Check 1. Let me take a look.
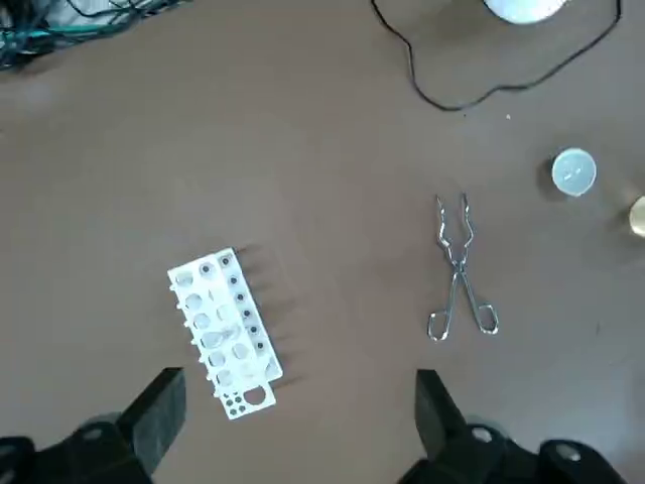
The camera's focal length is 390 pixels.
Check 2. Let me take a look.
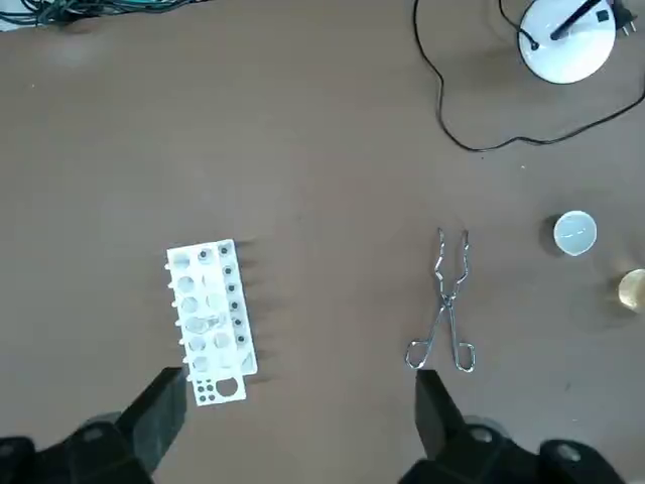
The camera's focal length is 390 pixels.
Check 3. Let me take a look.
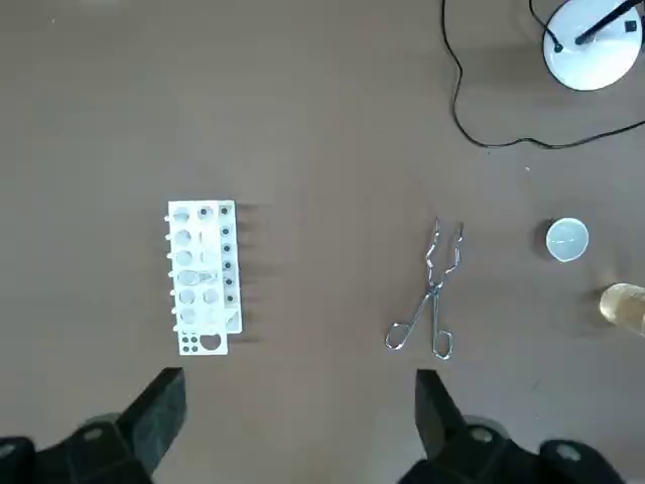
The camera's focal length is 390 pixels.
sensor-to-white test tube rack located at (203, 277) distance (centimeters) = 55.7
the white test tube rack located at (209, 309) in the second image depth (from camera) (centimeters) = 53.8
